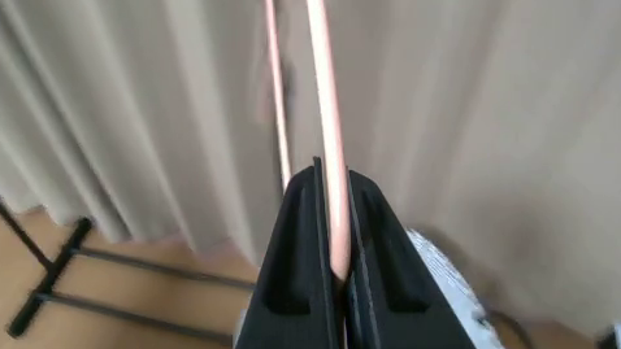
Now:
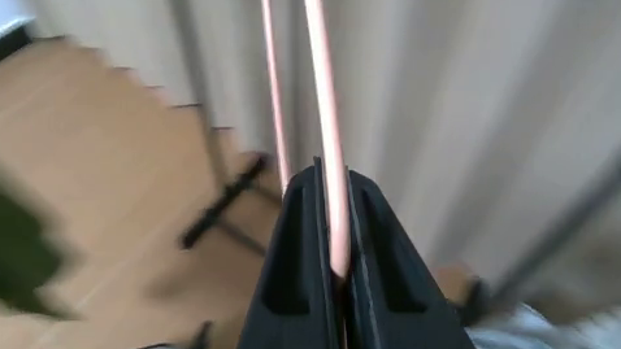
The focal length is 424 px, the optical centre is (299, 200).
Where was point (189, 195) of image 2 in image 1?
[11, 283]
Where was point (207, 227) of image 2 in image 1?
[39, 306]
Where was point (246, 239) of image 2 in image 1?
[82, 305]
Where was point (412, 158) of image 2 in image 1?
[202, 175]
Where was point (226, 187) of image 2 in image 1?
[49, 263]
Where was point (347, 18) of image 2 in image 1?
[75, 67]
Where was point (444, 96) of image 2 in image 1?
[191, 111]
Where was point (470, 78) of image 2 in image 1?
[204, 89]
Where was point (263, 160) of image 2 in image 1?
[83, 223]
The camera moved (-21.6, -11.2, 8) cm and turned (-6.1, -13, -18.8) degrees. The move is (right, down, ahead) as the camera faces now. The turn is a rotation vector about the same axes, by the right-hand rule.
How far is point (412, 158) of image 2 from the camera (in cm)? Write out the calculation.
In image 1: (202, 175)
Lens distortion: small
Corrected for the turn = (202, 175) rotated by (6.1, 13, 18.8) degrees = (318, 117)
Shift in x = 318 - 412 = -94 px
Pixels from centre = 318 - 299 = 19 px
Depth = (focal length × move right - pixels from centre × move ahead) / shift = (424 × (-21.6) - 19 × 8) / (-94) = (-9158.4 - 152) / (-94) = -9310.4 / (-94) = 99.0 cm
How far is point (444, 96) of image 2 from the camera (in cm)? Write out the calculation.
In image 1: (191, 111)
Lens distortion: small
Corrected for the turn = (191, 111) rotated by (6.1, 13, 18.8) degrees = (328, 51)
Shift in x = 328 - 444 = -116 px
Pixels from centre = 328 - 299 = 29 px
Depth = (focal length × move right - pixels from centre × move ahead) / shift = (424 × (-21.6) - 29 × 8) / (-116) = (-9158.4 - 232) / (-116) = -9390.4 / (-116) = 81.0 cm
